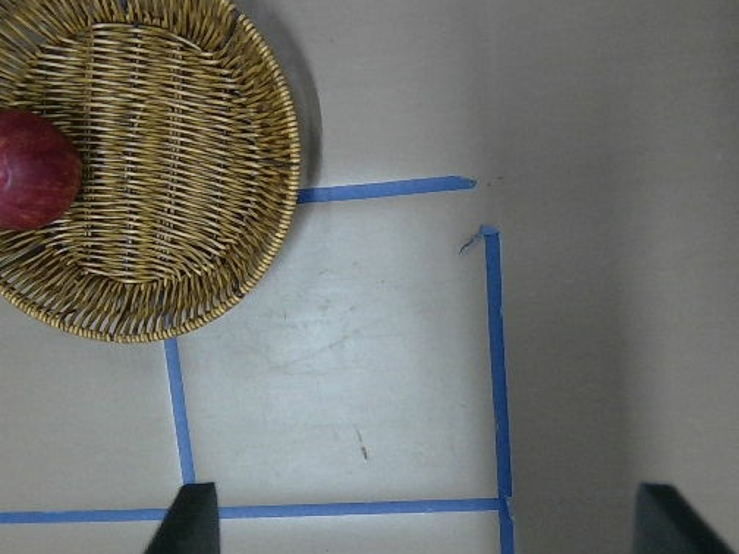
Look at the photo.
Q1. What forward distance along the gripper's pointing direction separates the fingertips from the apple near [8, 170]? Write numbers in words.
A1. Twenty-six centimetres.

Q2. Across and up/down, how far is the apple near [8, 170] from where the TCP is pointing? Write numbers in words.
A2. Twenty-three centimetres left; five centimetres up.

